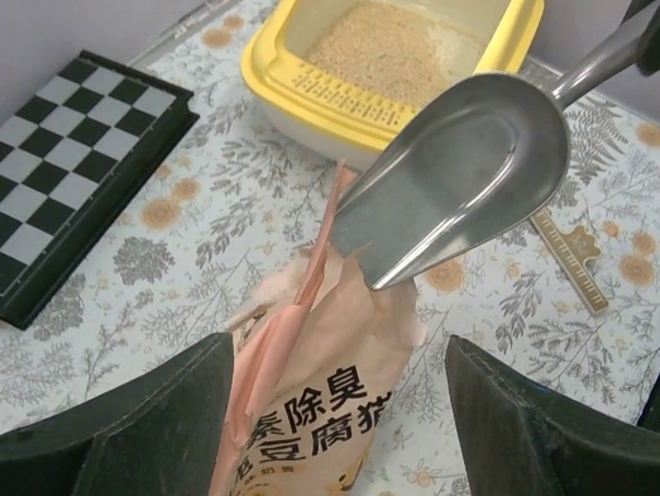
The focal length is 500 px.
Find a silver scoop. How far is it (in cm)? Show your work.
Position in the image: (478, 162)
Opposite edges: (469, 77), (544, 204)
Apparent size = sqrt((544 - 469)**2 + (204 - 77)**2) = 147 px
Actual size ~ 7.6 cm
Distance from the camera = focal length * actual size / apparent size = 500 * 7.6 / 147 = 25.9 cm
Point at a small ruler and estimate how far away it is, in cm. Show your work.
Position in the image: (574, 248)
Opposite edges: (562, 267), (596, 245)
Apparent size = sqrt((596 - 562)**2 + (267 - 245)**2) = 40 px
Actual size ~ 4.3 cm
Distance from the camera = focal length * actual size / apparent size = 500 * 4.3 / 40 = 53.8 cm
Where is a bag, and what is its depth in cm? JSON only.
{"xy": [324, 346], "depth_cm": 24.6}
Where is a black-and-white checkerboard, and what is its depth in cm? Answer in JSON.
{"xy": [38, 176], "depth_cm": 51.0}
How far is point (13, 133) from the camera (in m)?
0.533
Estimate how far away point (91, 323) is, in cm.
48.2
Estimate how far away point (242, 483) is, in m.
0.296
